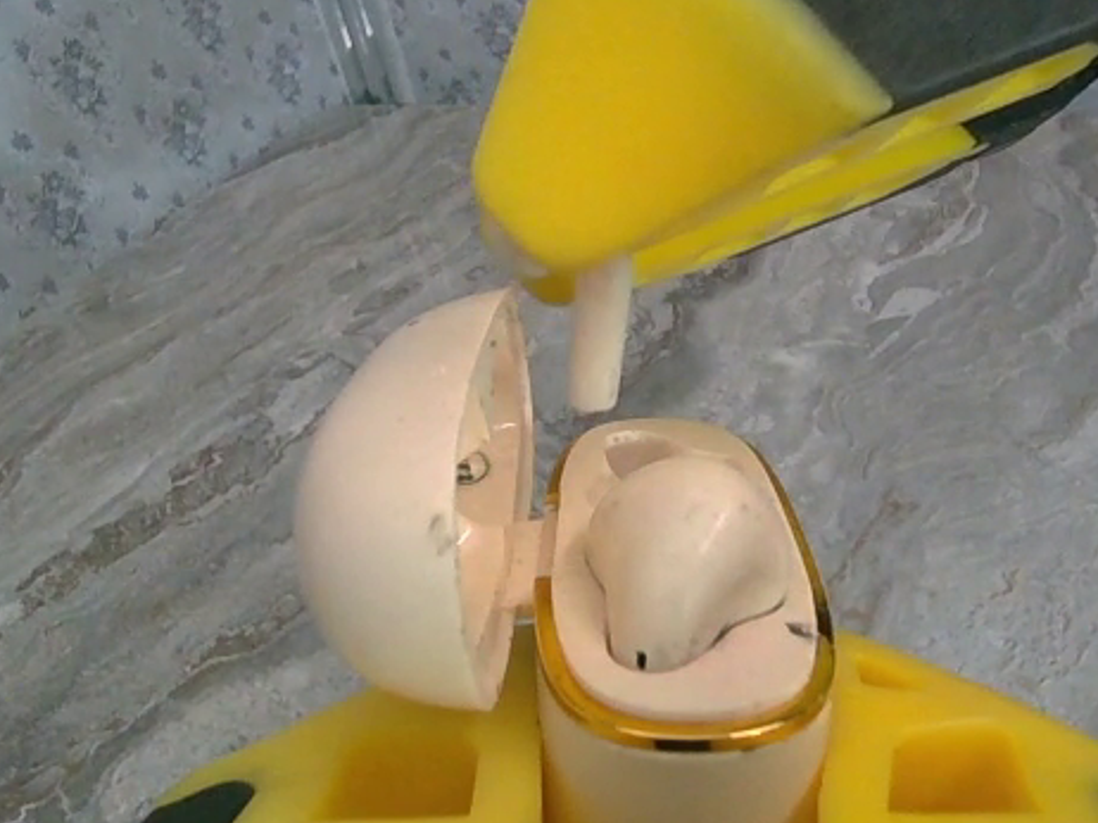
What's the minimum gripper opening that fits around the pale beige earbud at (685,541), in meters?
0.014 m.

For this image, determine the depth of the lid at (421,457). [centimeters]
6.4 cm.

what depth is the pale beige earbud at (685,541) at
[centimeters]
6.5 cm.

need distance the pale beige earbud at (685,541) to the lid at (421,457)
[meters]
0.019 m.

